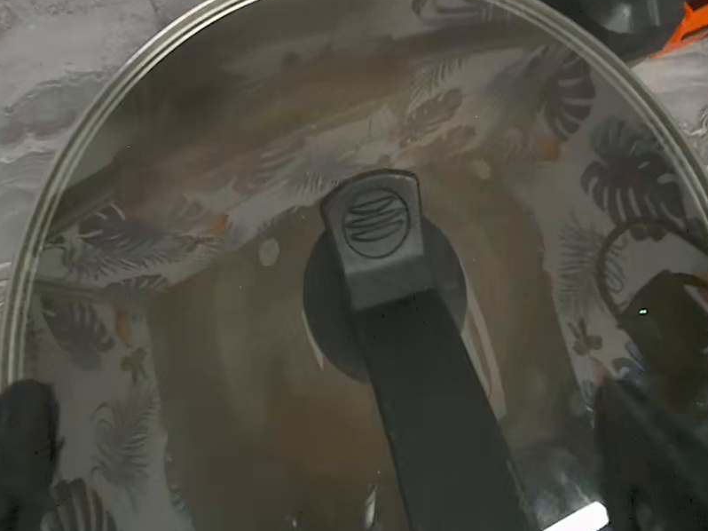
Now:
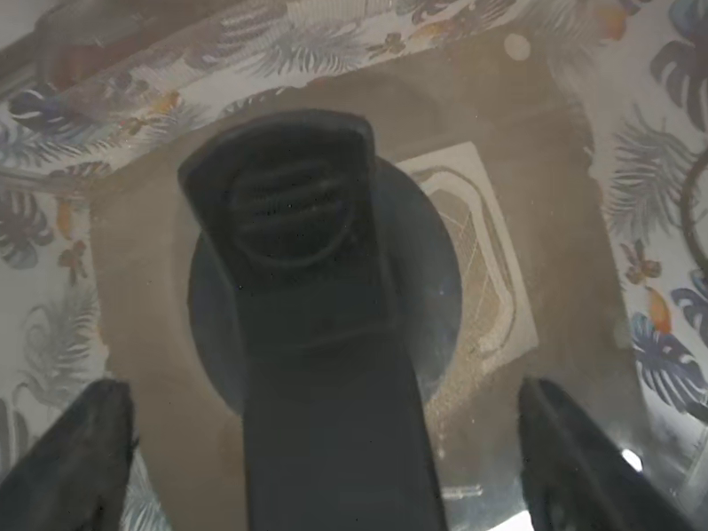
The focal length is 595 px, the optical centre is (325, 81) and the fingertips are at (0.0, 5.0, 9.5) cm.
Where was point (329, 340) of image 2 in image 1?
[406, 295]
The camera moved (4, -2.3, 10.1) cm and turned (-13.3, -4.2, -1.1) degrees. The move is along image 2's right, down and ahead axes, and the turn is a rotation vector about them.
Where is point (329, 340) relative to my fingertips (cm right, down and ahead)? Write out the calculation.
Same point in image 1: (406, 295)
Lens distortion: small
Corrected for the turn = (406, 295) rotated by (13.3, 4.2, 1.1) degrees = (443, 152)
Parallax in y = 152 - 340 = -188 px
Pixels from centre = 152 - 81 = 71 px
Depth = (focal length * move down - pixels from centre * move ahead) / parallax = (595 * (-2.3) - 71 * 10.1) / (-188) = (-1368.5 - 717.1) / (-188) = -2085.6 / (-188) = 11.1 cm
Right of the camera ~ 0.1 cm
Down from the camera ~ 4.5 cm
Offset = (right, down, depth) - fingertips = (0.1, 4.5, 11.1) - (0.0, 5.0, 9.5) = (0.1, -0.5, 1.6) cm
Would the fingertips close on that exact spot? no
